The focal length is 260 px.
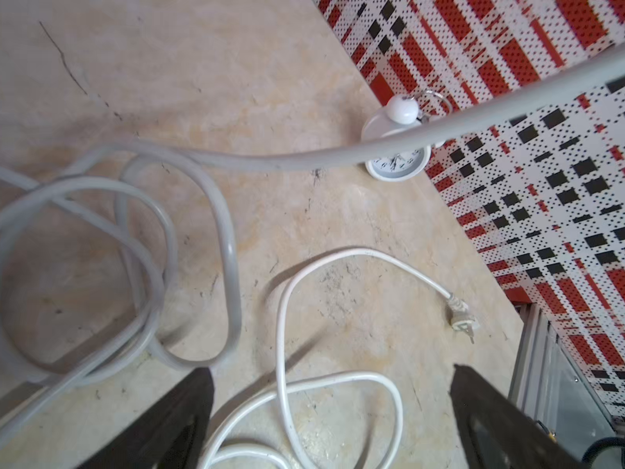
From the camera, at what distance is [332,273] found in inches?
11.26

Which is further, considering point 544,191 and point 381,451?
point 544,191

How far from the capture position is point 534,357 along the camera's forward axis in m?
0.411

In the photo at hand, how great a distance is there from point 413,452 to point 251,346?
198 millimetres

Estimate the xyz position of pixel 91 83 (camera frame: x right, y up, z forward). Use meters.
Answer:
(-0.183, 0.118, 0.233)

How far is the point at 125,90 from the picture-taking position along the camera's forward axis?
9.59 inches

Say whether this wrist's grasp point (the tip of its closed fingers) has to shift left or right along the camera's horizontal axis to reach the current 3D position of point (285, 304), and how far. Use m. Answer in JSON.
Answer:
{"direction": "left", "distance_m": 0.029}

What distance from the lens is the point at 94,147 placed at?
0.713 ft

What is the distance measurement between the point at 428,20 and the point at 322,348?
47.4 centimetres

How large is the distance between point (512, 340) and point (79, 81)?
0.608 m

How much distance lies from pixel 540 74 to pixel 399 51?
0.710 ft

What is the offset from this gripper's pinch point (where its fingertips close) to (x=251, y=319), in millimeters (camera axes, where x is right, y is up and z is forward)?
(-58, -19, 137)

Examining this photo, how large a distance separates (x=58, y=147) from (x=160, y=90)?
0.096 metres

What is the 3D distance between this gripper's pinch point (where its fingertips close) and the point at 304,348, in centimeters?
15.9

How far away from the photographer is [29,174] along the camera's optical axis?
19.5cm

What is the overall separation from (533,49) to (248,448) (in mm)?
531

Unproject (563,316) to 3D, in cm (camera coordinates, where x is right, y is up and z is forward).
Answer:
(46.6, -14.2, 45.6)

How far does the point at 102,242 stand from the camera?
0.202 meters

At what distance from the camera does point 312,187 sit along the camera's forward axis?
310mm

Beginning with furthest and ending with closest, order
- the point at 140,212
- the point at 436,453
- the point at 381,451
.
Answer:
the point at 436,453 > the point at 381,451 > the point at 140,212

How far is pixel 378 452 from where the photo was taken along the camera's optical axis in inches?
9.74

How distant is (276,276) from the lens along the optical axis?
10.04 inches

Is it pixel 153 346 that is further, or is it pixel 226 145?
pixel 226 145

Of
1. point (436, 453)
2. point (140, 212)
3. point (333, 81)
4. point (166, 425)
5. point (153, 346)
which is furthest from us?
point (333, 81)

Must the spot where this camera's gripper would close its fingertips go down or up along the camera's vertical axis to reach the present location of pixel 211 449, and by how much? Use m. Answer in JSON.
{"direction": "down", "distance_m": 0.085}

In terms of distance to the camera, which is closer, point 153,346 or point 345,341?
point 153,346

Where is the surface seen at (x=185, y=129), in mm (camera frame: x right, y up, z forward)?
(-119, 93, 259)
